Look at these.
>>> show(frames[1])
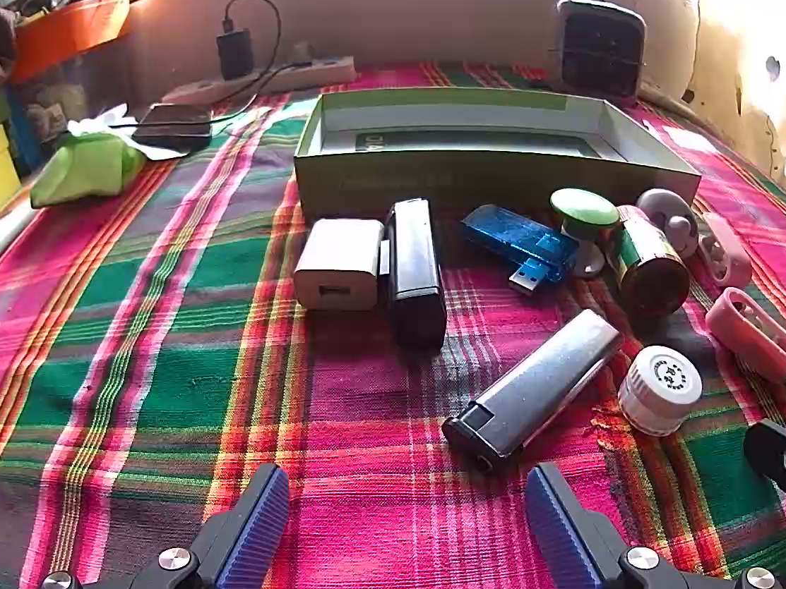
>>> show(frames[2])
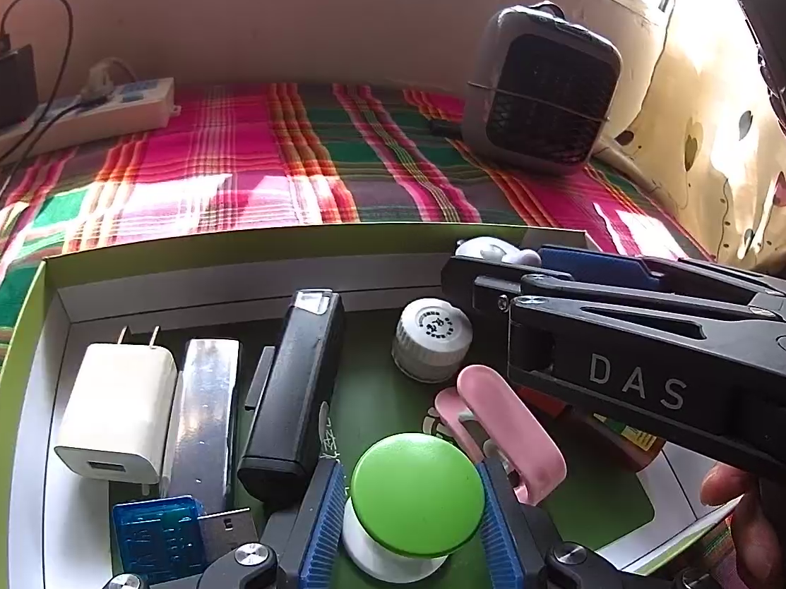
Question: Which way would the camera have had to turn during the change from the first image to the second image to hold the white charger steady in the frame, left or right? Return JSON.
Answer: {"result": "left"}

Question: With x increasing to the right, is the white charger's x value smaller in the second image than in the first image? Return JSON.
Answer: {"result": "yes"}

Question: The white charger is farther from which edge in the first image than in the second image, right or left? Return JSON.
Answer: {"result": "left"}

